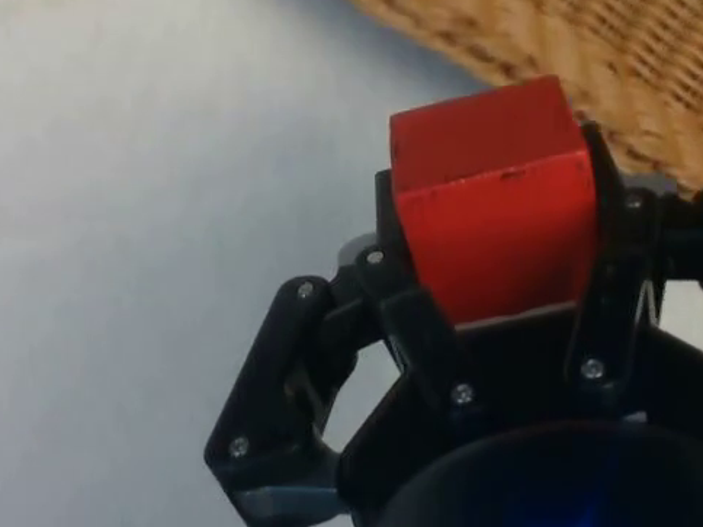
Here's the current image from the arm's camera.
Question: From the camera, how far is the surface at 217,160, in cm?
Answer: The surface at 217,160 sits about 39.8 centimetres away.

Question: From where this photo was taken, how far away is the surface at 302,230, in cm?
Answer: The camera is 41.5 centimetres from the surface at 302,230.

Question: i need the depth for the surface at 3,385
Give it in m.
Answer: Depth: 0.434 metres.

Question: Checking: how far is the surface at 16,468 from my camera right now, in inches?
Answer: Approximately 17.8 inches.

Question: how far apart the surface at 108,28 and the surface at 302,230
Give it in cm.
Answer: Somewhere around 11.8 centimetres.

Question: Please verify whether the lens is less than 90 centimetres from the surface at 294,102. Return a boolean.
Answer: True

